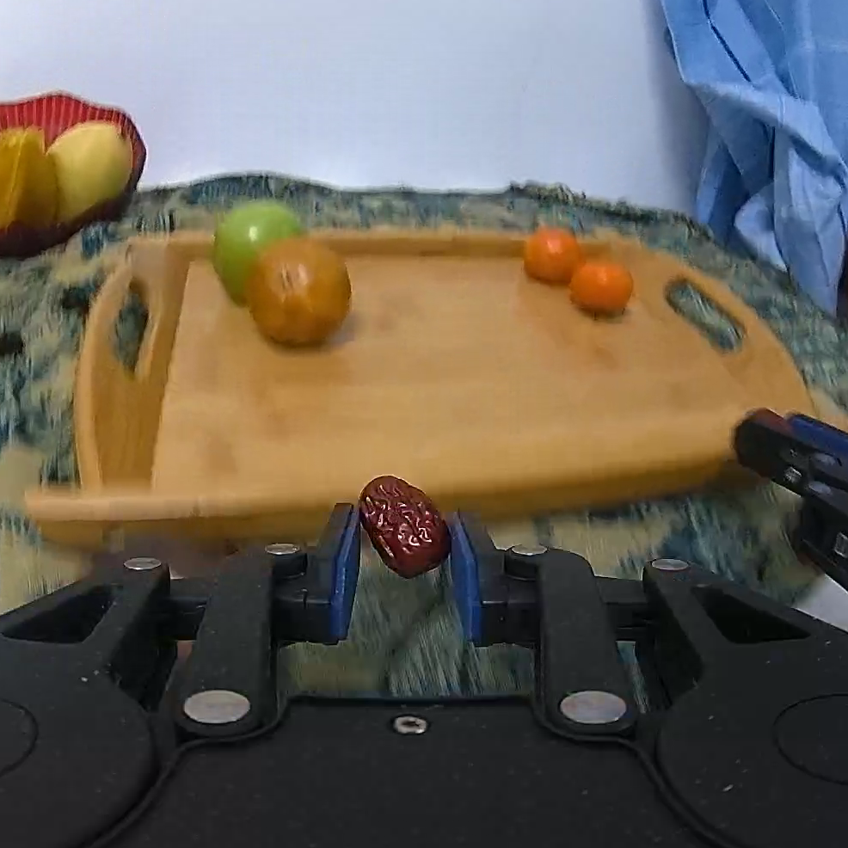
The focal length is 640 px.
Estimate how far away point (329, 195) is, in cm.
64.2
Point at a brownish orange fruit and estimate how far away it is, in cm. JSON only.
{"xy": [298, 293], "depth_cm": 30.7}
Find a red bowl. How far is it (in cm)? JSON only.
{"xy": [52, 115], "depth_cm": 55.7}
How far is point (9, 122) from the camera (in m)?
0.544
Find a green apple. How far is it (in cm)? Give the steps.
Position in the image: (254, 246)
Edge pixels: (219, 278), (279, 203)
Size in the image = √((279 − 219)² + (278 − 203)²) = 96 px
Real size ≈ 5.5 cm
Depth = focal length × real size / size in the image = 640 × 5.5 / 96 = 36.7 cm
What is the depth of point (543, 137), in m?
0.812
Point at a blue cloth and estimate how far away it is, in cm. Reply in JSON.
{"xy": [826, 65], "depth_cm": 65.9}
